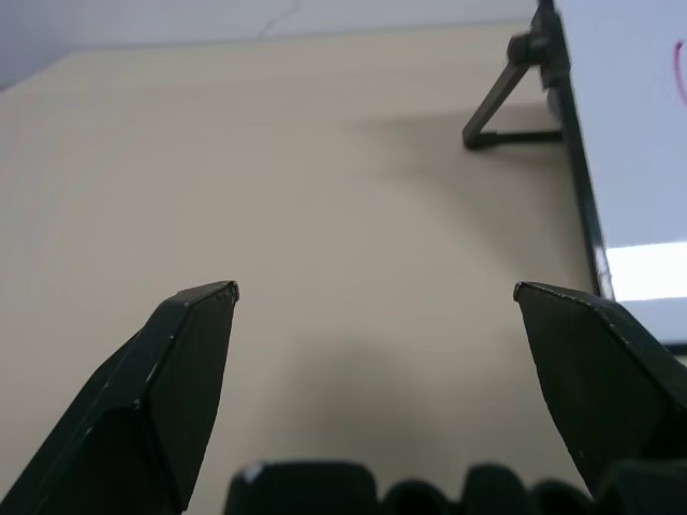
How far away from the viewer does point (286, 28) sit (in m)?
0.460

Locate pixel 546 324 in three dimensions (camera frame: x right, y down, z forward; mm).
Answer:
(43, 14, 89)

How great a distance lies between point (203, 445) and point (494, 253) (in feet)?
0.509

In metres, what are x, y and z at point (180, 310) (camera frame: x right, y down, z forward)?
(-0.028, 0.009, 0.073)

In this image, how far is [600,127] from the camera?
6.87 inches

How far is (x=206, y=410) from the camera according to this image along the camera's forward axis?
0.260 feet

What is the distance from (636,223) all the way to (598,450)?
4.77 inches

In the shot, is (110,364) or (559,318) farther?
(559,318)

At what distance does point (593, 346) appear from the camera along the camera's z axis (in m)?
0.073

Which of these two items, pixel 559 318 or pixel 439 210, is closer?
pixel 559 318

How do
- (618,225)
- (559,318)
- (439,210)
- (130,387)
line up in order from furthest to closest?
(439,210)
(618,225)
(559,318)
(130,387)

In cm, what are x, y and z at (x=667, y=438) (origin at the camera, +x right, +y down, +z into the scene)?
(4.7, 2.6, 6.0)

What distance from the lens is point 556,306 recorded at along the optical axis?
0.281 ft

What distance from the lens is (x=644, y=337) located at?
6.8 cm

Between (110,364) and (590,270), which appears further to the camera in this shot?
(590,270)

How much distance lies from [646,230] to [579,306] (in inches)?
4.30

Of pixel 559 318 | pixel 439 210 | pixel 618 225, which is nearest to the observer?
pixel 559 318

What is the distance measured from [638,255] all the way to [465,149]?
130mm

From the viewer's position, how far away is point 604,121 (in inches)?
6.88

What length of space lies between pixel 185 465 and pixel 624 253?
6.38 inches

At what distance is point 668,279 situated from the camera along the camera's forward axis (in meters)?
0.151

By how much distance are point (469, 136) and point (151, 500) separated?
237 mm

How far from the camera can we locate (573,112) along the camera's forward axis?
0.179m
